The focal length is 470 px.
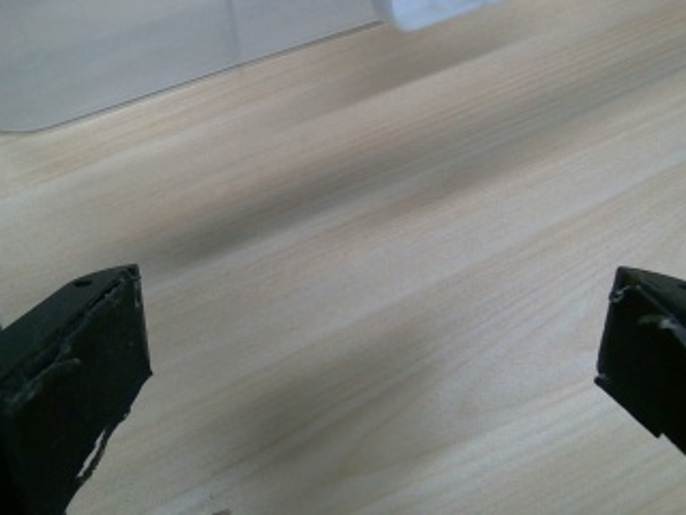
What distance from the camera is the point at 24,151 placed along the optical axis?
146 mm

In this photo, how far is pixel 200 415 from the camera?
13.5 centimetres

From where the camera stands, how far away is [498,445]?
0.14m

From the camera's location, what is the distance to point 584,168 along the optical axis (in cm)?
16.8

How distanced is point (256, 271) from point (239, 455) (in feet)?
0.18

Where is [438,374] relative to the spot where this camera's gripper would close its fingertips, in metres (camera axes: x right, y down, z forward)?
(0.023, 0.029, 0.032)

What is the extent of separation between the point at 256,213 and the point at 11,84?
0.303 ft

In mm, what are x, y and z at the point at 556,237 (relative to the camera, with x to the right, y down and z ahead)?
(73, -7, 160)

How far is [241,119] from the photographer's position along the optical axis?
0.16 m

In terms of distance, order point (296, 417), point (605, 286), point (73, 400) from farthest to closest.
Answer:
point (605, 286) → point (296, 417) → point (73, 400)

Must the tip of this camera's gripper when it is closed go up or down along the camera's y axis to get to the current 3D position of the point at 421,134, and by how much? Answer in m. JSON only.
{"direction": "up", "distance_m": 0.051}

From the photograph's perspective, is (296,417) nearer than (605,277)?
Yes

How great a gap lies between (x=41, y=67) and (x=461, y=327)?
0.16 metres

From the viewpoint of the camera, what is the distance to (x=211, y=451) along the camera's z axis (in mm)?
133

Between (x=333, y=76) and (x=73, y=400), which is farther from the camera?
(x=333, y=76)

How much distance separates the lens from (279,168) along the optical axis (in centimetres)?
15.5

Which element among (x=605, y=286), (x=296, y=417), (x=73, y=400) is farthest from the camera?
(x=605, y=286)

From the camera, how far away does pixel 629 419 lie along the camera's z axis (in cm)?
14.9

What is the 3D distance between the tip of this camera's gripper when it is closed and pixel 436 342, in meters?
0.04

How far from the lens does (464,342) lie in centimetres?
14.9

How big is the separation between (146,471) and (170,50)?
0.446 ft

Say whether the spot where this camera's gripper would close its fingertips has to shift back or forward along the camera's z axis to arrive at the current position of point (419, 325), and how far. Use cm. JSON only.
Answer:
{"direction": "forward", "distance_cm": 3.5}

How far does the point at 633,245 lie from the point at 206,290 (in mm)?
145

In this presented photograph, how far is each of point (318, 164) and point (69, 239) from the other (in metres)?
0.08

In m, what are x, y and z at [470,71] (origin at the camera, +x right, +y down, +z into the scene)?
(0.046, -0.068, 0.171)

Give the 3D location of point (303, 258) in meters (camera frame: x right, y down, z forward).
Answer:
(-0.013, 0.000, 0.149)

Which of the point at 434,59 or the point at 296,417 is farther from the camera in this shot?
the point at 434,59
